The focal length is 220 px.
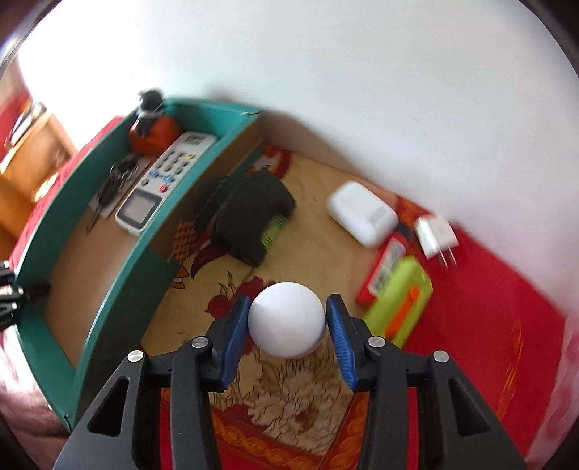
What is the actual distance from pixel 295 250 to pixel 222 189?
8.2 centimetres

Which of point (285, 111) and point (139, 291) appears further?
point (285, 111)

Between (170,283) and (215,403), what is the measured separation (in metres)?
0.102

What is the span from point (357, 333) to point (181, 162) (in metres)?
0.216

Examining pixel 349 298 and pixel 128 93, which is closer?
pixel 349 298

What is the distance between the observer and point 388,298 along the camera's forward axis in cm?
14.1

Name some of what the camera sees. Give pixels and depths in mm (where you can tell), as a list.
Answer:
- smooth white ball (286, 319): 105 mm
- teal cardboard box (108, 289)

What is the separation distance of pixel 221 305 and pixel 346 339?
0.108m

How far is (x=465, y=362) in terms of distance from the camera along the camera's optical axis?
136mm

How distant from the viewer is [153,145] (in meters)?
0.205

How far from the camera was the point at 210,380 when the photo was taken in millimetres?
63

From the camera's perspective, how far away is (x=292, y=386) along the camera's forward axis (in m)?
0.135

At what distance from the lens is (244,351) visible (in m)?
0.145

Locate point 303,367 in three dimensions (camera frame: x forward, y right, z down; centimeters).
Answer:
(14.2, 1.0, 8.9)

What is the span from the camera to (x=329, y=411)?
0.127 metres

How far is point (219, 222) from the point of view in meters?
0.141

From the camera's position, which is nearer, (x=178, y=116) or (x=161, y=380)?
(x=161, y=380)

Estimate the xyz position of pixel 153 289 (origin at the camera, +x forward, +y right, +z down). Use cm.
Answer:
(14.4, -10.4, 3.6)
